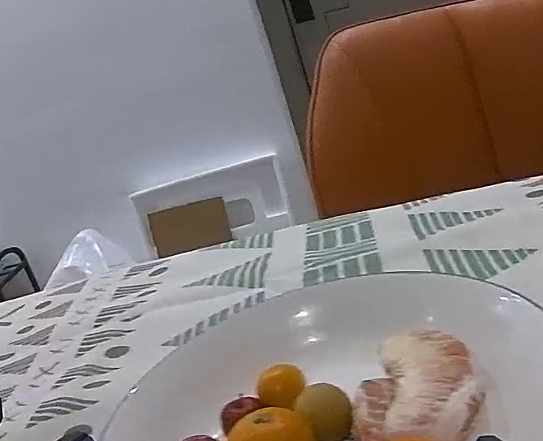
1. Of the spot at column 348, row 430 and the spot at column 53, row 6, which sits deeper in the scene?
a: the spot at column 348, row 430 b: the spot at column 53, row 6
b
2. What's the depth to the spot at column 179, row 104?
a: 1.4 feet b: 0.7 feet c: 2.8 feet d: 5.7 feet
d
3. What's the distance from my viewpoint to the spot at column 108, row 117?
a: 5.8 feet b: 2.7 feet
a
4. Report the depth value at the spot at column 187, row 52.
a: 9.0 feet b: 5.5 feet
b
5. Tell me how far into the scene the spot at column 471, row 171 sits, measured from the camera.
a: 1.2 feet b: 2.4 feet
b
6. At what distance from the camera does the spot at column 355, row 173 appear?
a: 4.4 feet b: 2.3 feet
b
